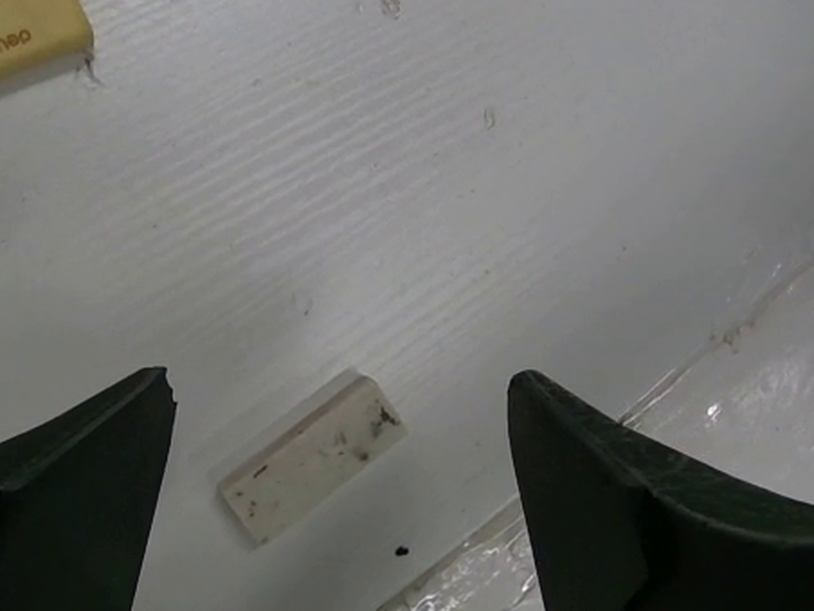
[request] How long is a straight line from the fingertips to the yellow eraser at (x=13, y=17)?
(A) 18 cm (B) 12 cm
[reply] B
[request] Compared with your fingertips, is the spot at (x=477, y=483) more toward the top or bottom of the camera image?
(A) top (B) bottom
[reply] B
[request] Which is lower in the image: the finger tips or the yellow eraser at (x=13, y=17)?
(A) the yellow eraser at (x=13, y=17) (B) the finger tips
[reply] B
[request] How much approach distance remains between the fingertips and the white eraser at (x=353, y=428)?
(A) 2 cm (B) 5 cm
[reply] A
